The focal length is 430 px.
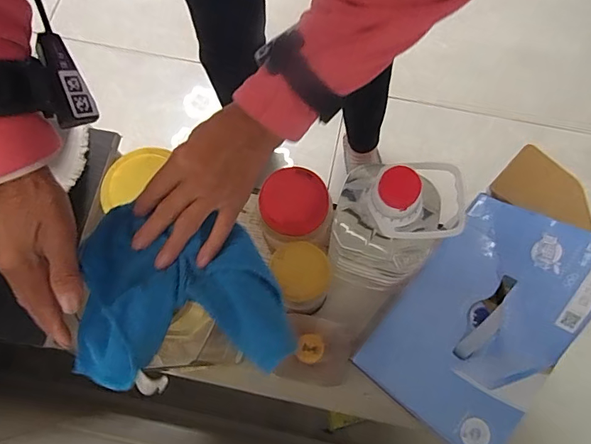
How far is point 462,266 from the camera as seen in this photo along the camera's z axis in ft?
1.75

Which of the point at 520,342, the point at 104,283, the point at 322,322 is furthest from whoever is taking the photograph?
the point at 322,322

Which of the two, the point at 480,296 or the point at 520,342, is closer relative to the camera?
the point at 520,342

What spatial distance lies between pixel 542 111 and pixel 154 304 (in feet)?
3.70

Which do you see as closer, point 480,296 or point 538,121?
point 480,296

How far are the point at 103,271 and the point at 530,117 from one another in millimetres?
1108

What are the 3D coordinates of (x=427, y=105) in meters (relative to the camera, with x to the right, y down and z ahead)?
(0.334, -0.295, 1.089)

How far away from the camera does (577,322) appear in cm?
41.6

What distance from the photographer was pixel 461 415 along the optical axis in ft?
1.55

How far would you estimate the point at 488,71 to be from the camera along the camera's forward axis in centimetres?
110.3

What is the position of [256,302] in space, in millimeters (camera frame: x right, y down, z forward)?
(-30, 63, 336)

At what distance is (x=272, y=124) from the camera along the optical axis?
0.33 meters

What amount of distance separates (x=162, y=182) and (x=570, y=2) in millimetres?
1268

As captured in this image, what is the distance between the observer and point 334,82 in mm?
319

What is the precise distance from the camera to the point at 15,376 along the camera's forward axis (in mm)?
890

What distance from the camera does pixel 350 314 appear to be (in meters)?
0.64

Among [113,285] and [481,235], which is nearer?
[113,285]

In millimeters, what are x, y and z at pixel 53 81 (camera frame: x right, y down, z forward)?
(-190, -110, 337)

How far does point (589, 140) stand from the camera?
3.579ft

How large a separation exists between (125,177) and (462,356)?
1.497 ft

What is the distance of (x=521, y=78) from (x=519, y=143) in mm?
182

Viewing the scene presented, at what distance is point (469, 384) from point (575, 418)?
69.9cm

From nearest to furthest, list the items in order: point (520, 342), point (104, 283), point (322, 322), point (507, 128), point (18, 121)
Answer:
point (18, 121)
point (104, 283)
point (520, 342)
point (322, 322)
point (507, 128)
